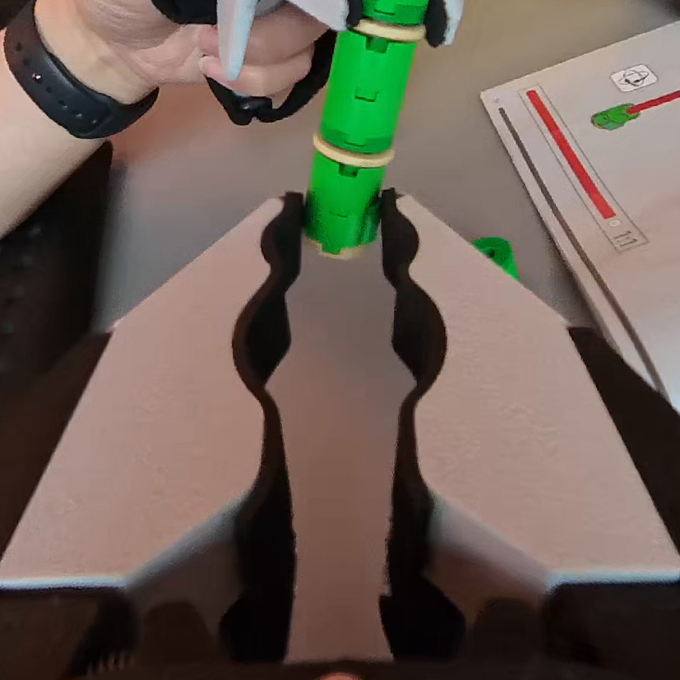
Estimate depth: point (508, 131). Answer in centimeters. Looks like 28.3 cm.
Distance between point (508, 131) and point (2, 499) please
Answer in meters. Around 0.262 m, point to point.
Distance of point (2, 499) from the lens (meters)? 0.075 m or so.
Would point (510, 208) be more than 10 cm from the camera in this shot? Yes.
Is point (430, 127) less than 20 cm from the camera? No.
